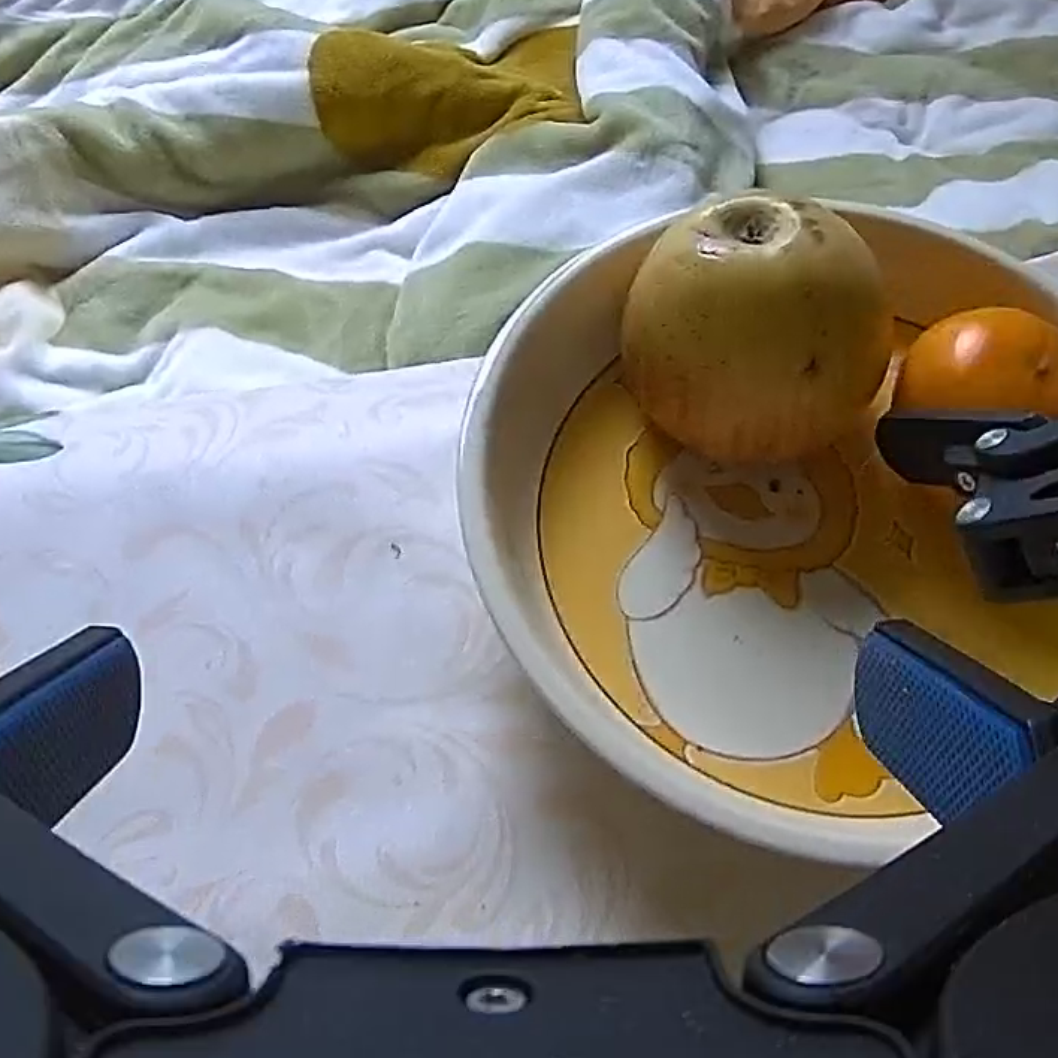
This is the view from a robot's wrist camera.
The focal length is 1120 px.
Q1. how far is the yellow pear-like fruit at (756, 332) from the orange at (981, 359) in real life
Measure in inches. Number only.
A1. 2.3

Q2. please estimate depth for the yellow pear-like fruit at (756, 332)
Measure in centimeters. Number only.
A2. 25.6

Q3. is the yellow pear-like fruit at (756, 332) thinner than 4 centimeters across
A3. no

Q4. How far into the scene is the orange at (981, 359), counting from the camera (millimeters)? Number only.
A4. 254

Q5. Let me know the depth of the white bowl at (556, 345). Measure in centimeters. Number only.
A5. 29.2

